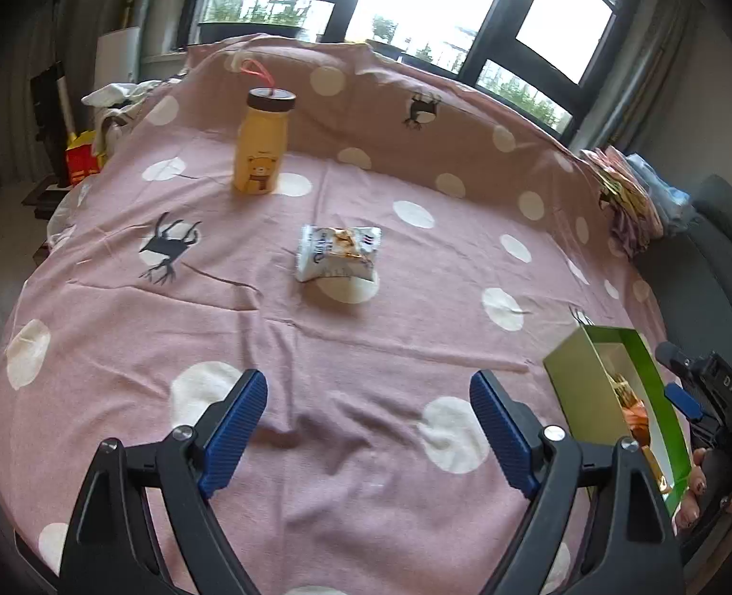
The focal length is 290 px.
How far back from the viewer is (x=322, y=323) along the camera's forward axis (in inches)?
9.93

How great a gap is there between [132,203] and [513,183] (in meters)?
0.691

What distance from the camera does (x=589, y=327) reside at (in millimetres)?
259

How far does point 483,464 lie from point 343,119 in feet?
1.849

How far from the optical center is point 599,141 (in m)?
0.880

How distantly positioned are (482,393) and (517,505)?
6.85 inches

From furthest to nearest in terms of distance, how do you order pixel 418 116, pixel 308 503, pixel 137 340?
1. pixel 418 116
2. pixel 137 340
3. pixel 308 503

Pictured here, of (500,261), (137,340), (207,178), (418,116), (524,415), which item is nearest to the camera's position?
(524,415)

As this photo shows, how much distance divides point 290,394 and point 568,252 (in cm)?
62.9

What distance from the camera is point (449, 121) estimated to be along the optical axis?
497mm

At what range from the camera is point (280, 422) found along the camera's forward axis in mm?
180

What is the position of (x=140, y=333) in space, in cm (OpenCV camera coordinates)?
(-18.2, 2.9, 18.3)

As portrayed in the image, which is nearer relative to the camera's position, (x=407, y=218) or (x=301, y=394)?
(x=301, y=394)

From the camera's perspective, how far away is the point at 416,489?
173 millimetres

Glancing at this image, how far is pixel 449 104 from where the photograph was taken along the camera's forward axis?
488mm

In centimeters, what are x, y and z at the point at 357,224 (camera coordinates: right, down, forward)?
(-1.1, -9.2, 36.1)

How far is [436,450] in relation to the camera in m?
0.200

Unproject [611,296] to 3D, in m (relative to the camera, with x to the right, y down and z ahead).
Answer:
(0.599, 0.000, 0.529)

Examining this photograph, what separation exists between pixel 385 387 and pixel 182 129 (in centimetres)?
52.4

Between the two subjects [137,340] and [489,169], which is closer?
[137,340]

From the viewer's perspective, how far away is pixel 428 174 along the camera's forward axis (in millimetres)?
539

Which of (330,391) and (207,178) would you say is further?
(207,178)

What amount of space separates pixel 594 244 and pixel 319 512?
2.731ft
